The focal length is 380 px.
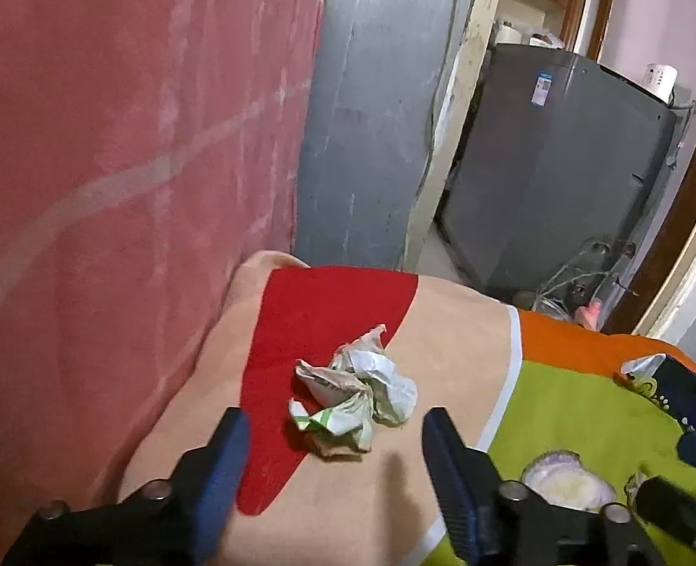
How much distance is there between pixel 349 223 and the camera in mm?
619

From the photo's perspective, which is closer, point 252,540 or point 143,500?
point 143,500

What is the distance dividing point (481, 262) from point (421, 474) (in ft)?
3.62

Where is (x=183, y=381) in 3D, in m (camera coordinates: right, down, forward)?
(-0.086, 0.050, 0.181)

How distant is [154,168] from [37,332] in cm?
6.1

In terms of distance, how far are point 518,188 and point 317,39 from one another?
0.79 meters

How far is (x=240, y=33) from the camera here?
0.14m

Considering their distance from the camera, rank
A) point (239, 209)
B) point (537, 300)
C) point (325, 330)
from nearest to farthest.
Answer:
point (325, 330), point (239, 209), point (537, 300)

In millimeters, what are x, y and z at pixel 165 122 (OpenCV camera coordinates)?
(-55, -51, 100)

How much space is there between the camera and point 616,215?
0.96m

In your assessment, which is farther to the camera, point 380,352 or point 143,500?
point 380,352

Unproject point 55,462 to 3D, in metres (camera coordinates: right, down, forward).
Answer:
(-0.083, 0.049, 0.075)

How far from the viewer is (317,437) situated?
0.13 metres

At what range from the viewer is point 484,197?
1177 mm

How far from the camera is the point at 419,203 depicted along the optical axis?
60.7 cm

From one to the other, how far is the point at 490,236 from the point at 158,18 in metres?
1.16

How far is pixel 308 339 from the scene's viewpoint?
19.1 centimetres

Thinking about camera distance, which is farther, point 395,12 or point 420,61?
point 420,61

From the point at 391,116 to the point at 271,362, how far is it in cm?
46.0

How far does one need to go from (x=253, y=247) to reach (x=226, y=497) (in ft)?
0.77

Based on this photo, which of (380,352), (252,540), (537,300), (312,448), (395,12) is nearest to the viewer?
(252,540)

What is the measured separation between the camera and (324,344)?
189 mm

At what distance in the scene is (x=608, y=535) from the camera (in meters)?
0.05
